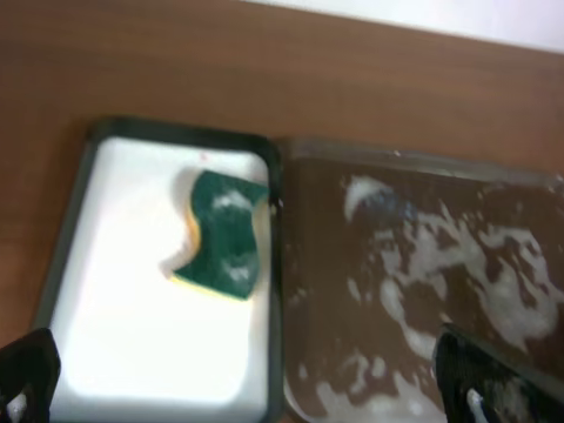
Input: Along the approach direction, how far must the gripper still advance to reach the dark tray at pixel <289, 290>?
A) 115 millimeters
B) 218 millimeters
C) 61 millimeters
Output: B
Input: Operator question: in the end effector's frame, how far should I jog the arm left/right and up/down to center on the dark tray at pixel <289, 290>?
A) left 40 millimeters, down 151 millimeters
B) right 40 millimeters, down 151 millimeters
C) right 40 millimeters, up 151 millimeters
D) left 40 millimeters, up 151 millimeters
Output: B
